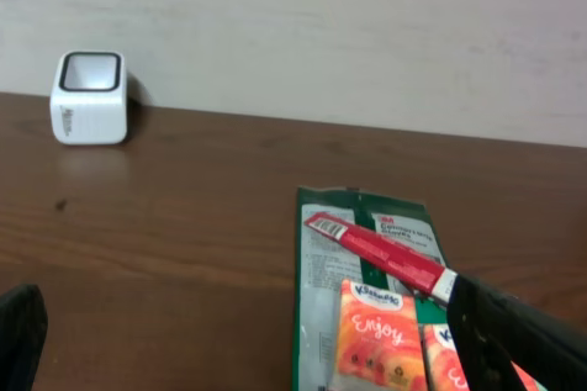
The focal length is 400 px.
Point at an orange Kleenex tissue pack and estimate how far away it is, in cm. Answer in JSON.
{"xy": [379, 365], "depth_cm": 22.5}
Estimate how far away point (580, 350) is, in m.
0.061
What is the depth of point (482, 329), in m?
0.082
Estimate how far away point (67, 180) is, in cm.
43.2
